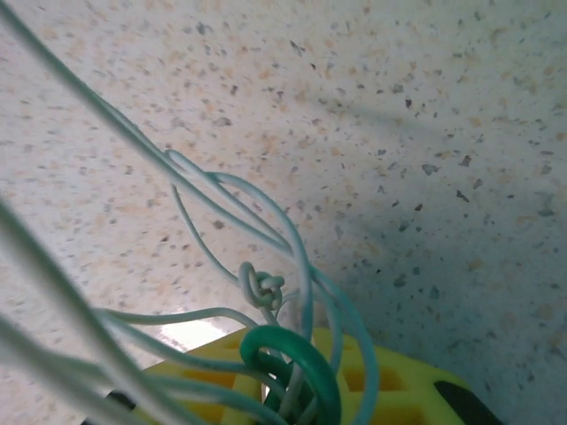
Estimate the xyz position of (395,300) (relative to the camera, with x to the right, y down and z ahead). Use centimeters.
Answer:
(3.3, 2.5, 10.2)

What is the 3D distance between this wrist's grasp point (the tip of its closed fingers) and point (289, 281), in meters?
0.024

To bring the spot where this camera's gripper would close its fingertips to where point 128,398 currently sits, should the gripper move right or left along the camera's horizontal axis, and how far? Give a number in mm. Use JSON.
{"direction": "left", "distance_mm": 28}

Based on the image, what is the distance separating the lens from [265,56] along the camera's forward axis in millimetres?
120

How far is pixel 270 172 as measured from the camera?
0.384ft

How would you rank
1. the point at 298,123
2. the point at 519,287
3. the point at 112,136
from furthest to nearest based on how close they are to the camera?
the point at 112,136 → the point at 298,123 → the point at 519,287

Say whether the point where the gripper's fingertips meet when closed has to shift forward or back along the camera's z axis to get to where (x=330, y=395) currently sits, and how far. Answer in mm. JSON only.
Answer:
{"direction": "back", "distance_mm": 35}

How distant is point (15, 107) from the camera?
0.159m

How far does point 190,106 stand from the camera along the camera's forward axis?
12.9 centimetres

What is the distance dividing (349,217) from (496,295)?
46mm

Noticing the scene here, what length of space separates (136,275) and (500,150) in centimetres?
12.9

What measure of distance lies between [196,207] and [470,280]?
9.1 centimetres

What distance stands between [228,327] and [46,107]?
127mm

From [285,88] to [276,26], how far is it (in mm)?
23

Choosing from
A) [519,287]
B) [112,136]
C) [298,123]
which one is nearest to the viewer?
[519,287]

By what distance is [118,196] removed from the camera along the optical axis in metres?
0.137

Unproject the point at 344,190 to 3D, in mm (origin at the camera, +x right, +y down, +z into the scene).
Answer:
(19, -8, 109)

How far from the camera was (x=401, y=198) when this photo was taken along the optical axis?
4.06 inches

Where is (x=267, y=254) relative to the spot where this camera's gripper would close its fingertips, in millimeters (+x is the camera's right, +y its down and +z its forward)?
(-7, -22, 23)

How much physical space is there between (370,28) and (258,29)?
39 mm

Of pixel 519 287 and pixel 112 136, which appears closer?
pixel 519 287

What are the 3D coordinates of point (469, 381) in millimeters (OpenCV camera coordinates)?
(51, 46, 95)

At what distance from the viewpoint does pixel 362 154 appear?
0.353 ft

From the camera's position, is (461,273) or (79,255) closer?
(461,273)

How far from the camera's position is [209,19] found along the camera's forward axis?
128 mm

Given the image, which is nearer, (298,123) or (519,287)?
(519,287)

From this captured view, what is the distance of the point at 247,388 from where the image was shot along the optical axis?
2.48 inches
